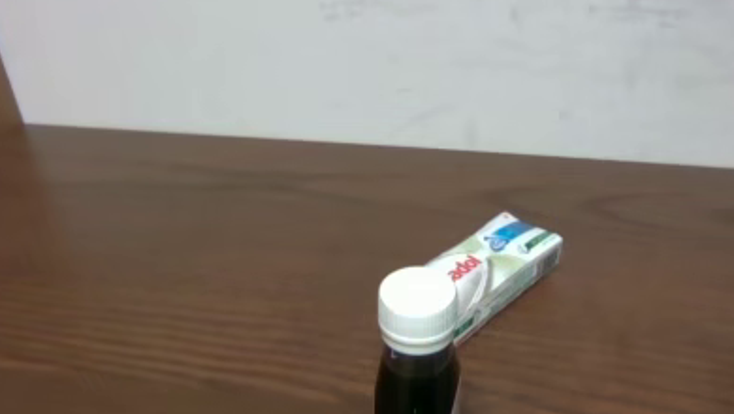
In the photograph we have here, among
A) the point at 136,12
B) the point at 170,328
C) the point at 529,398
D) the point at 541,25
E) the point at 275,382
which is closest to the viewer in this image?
the point at 529,398

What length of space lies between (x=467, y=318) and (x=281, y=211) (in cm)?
21.4

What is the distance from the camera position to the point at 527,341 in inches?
14.20

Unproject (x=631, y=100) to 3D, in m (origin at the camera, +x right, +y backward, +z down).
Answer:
(0.248, -0.555, -0.100)

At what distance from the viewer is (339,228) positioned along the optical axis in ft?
1.610

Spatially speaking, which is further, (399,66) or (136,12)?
(136,12)

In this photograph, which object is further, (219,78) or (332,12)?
(219,78)

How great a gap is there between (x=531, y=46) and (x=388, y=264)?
0.259m

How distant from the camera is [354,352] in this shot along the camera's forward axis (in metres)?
0.362

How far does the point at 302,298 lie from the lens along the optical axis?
412mm

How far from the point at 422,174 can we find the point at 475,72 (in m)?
0.110

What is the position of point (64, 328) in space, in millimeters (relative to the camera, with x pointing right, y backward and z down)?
(-186, -399, 76)

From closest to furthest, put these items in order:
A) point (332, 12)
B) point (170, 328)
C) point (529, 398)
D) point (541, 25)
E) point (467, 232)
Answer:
point (529, 398)
point (170, 328)
point (467, 232)
point (541, 25)
point (332, 12)

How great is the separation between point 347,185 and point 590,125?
0.787 feet

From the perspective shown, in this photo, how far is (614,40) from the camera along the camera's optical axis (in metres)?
0.535

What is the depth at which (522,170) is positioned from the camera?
57.1 centimetres

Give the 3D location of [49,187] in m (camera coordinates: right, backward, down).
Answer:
(-0.281, -0.584, -0.016)

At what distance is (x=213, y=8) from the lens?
617 mm

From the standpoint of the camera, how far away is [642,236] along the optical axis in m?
0.459

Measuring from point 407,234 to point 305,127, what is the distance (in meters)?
0.222

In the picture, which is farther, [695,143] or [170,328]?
[695,143]

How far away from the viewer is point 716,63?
1.707ft

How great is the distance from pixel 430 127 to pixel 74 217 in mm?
326
